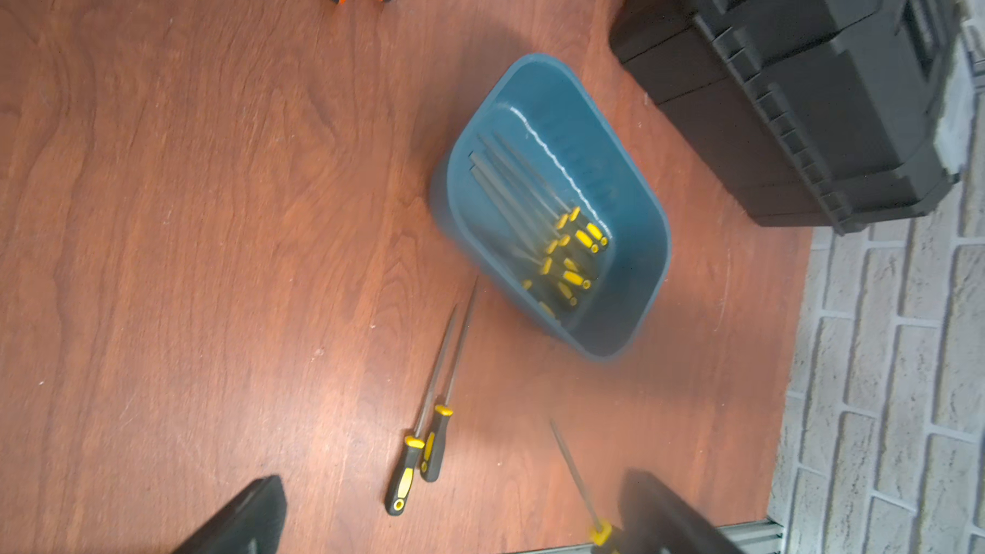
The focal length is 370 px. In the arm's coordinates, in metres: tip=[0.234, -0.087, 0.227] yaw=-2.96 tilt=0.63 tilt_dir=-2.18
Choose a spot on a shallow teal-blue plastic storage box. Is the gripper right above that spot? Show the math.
Shallow teal-blue plastic storage box: pixel (541, 111)
Going straight down, the gripper lands at: (329, 334)
Gap right in the picture ≈ 0.189 m
Gap up in the picture ≈ 0.185 m
Picture right, in the arm's axes = (cos(yaw), sin(yaw)) = (cos(-2.96), sin(-2.96)) = (-0.984, -0.181)
Picture up, in the arm's axes = (-sin(yaw), cos(yaw)) = (0.181, -0.984)
Move = gap right × picture right + gap up × picture up = 0.189 × (-0.984, -0.181) + 0.185 × (0.181, -0.984) = (-0.152, -0.216) m
New position = tip + move = (0.234, -0.087) + (-0.152, -0.216) = (0.082, -0.303) m
Length of the move = √((-0.152)² + (-0.216)²) = 0.264 m
Lined up (within 0.02 m)? 0.264 ≥ 0.02, so no
